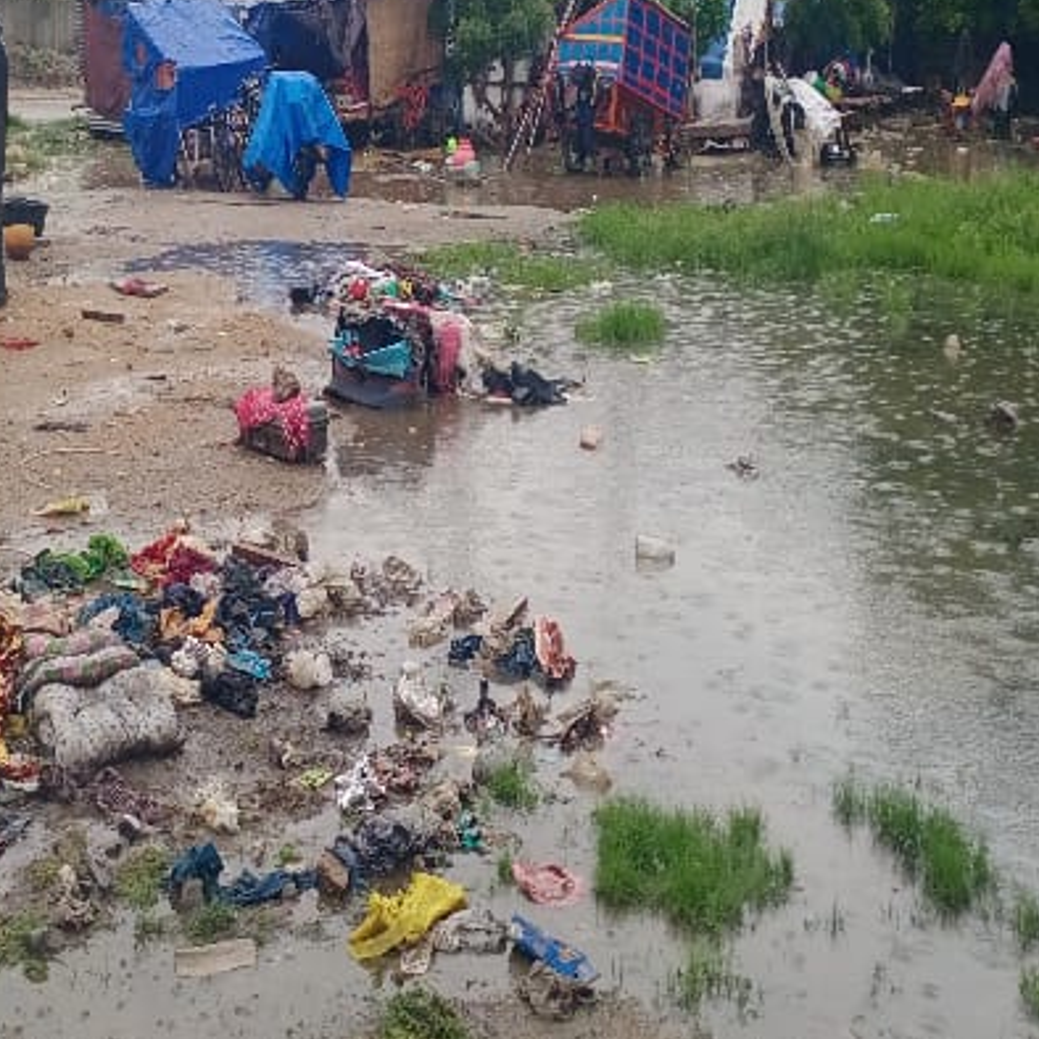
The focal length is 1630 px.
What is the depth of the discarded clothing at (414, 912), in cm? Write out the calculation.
Opposite edges: (348, 942), (465, 888)
True size ≈ 35.6 cm
Apparent size = sqrt((465 - 348)^2 + (942 - 888)^2) = 129 px
Distance from the camera = focal length * true size / apparent size = 1630 * 35.6 / 129 = 449.8 cm
